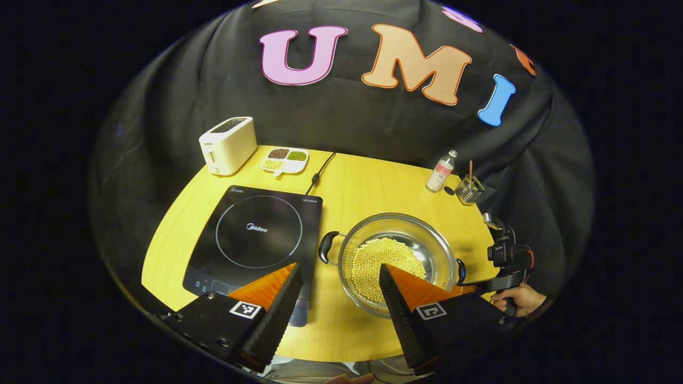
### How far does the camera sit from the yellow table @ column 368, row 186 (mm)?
539 millimetres.

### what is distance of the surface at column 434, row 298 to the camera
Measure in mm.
79 millimetres.

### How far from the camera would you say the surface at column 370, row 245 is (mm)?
359 millimetres.

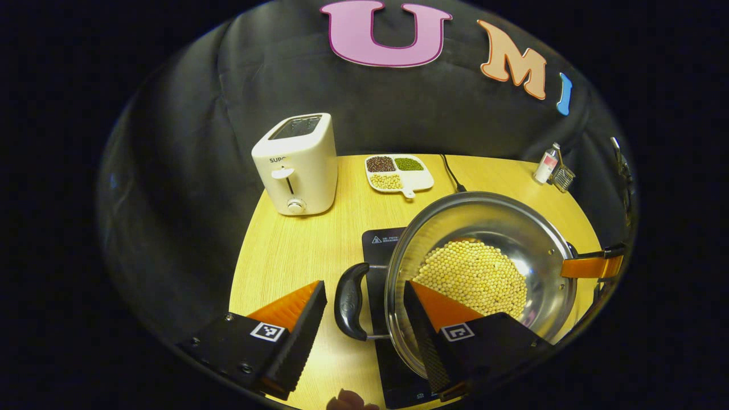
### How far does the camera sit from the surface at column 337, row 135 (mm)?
432 millimetres.

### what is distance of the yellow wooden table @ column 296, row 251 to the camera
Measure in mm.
264 millimetres.

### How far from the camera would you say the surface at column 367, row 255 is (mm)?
253 millimetres.

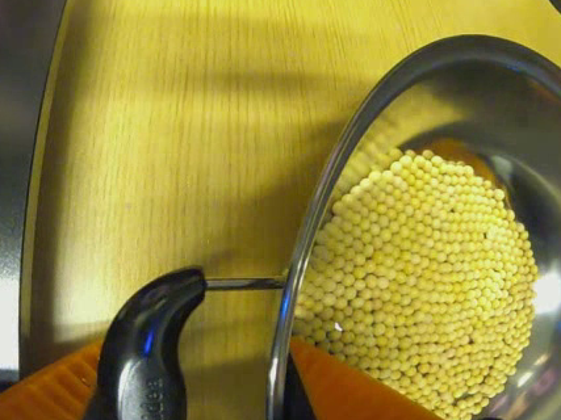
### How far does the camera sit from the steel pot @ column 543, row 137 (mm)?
193 millimetres.

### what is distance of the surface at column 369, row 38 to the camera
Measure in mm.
220 millimetres.

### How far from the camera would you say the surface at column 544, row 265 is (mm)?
223 millimetres.

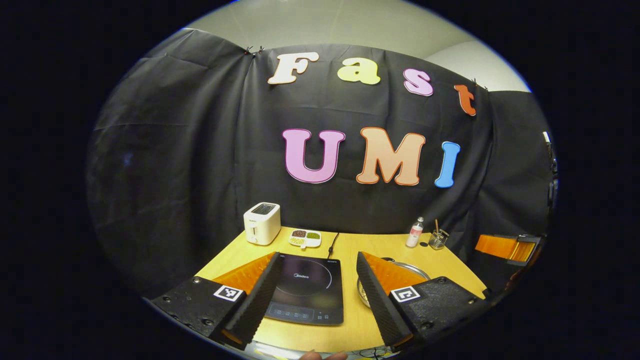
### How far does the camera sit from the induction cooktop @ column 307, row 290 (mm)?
353 millimetres.

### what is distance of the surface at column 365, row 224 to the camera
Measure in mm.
808 millimetres.

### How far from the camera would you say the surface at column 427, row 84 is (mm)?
588 millimetres.

